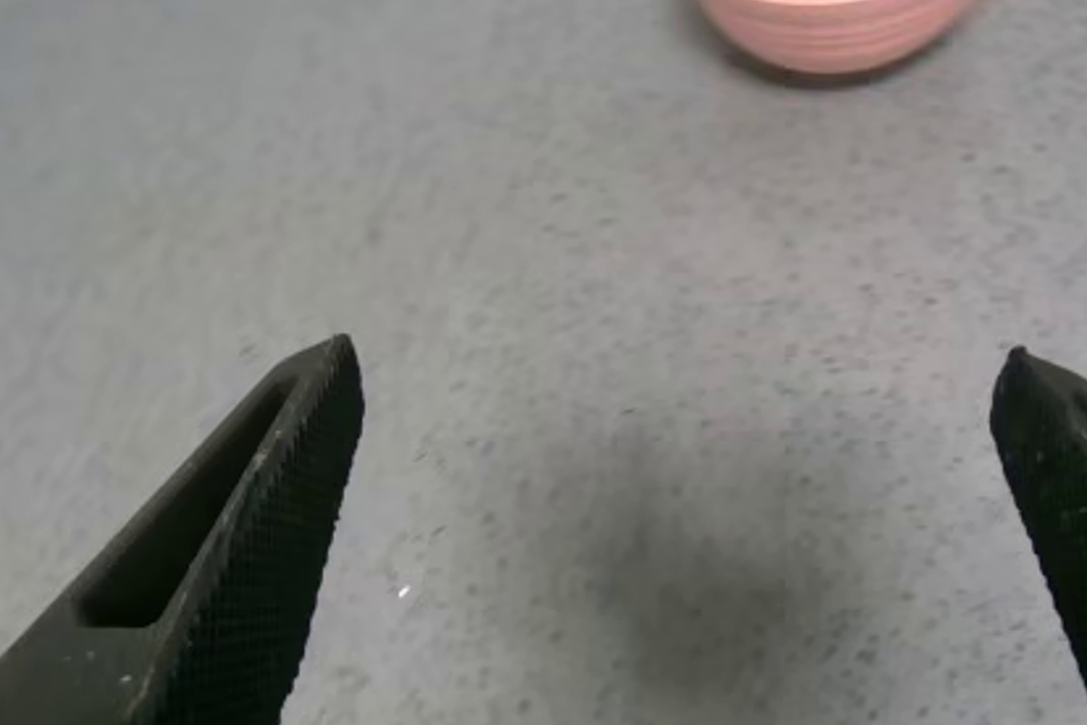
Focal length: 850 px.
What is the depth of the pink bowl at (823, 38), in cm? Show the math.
True size ~ 10.7 cm
Opposite edges: (704, 5), (970, 5)
Apparent size = 970 - 704 = 266 px
Depth = focal length * true size / apparent size = 850 * 10.7 / 266 = 34.2 cm
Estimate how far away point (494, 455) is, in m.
0.358
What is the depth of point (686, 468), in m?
0.334
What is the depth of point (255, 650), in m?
0.086
